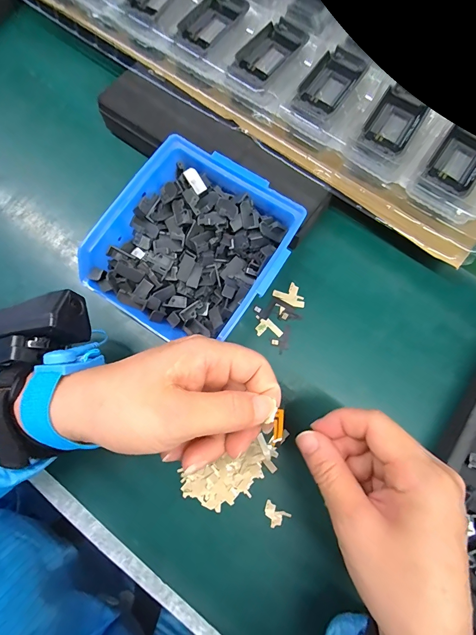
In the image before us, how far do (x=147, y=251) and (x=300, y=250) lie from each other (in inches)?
5.30

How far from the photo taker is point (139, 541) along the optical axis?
24.6 cm

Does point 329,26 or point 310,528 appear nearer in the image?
point 310,528

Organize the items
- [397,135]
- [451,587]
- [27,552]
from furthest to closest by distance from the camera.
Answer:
1. [397,135]
2. [27,552]
3. [451,587]

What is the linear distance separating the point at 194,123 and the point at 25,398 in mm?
259

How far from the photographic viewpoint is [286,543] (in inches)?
9.67

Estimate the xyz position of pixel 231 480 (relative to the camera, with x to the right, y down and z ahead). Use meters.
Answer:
(-0.005, 0.127, 0.252)

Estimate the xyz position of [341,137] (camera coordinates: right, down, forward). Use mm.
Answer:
(82, -142, 257)

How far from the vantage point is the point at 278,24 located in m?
0.285

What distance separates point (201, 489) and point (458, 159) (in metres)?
0.328

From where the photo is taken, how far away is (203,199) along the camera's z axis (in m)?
0.259

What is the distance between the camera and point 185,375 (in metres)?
0.166

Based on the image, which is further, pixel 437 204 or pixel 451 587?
pixel 437 204

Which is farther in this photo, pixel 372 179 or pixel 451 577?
pixel 372 179

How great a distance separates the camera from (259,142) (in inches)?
11.14

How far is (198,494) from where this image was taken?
0.827 feet

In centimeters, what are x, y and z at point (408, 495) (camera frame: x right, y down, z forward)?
(8.2, 8.5, 15.6)

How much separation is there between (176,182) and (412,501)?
10.17 inches

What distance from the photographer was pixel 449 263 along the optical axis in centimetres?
26.4

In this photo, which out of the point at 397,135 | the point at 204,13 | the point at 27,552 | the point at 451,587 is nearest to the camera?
the point at 451,587

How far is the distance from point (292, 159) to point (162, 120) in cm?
12.1

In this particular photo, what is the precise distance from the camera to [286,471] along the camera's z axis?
0.842ft

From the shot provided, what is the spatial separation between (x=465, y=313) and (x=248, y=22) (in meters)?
0.311
